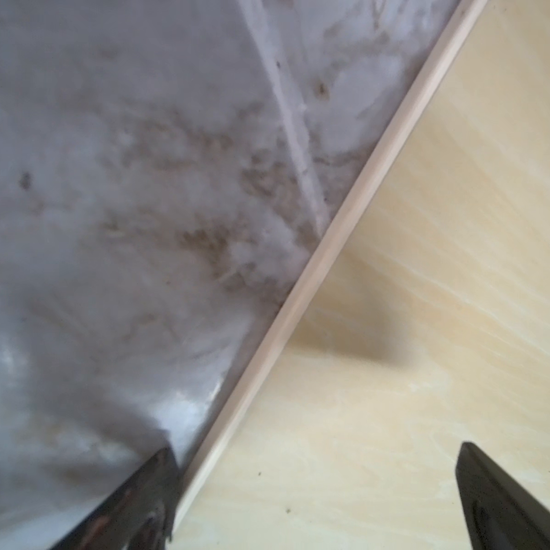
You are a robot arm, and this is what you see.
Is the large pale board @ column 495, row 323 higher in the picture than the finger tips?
Yes

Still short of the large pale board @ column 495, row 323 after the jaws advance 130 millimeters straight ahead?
No

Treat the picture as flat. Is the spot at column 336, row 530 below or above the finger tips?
Below

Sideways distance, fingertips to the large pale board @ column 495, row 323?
Right by 8.0 centimeters

